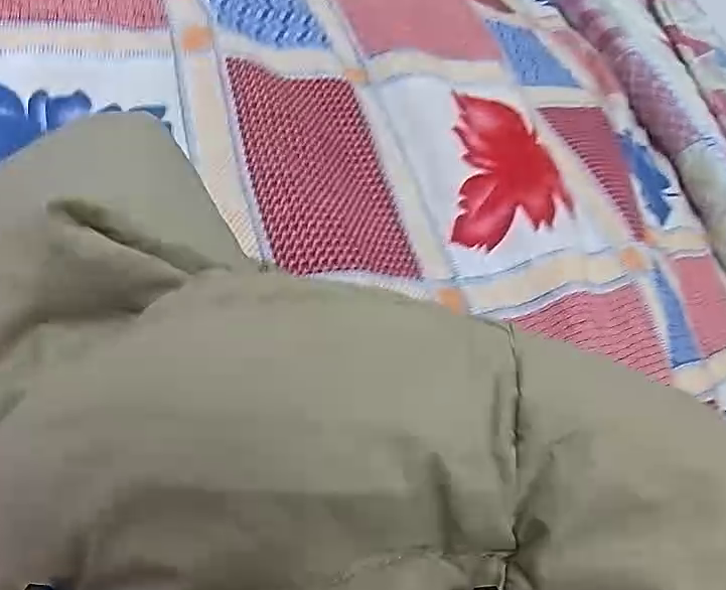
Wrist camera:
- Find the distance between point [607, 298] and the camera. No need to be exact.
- about 39 centimeters
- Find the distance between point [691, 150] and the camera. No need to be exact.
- about 63 centimeters
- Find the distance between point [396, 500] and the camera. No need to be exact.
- about 11 centimeters
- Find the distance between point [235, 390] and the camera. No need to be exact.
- about 11 centimeters
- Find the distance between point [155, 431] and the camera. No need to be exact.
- about 10 centimeters
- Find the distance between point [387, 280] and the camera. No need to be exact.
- about 32 centimeters
